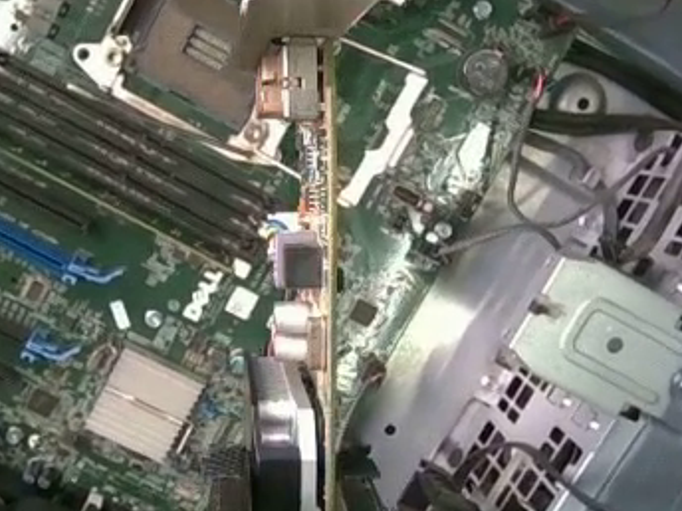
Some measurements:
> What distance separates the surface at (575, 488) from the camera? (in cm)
31.6 cm.
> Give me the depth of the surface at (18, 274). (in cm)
The camera is 34.7 cm from the surface at (18, 274).
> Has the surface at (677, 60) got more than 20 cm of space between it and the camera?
Yes.
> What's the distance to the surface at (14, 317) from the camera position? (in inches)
Estimated at 13.8 in.
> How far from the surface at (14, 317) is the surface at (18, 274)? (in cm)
Around 2.1 cm, point to point.
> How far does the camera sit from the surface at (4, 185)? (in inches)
It's roughly 13.0 in from the lens.
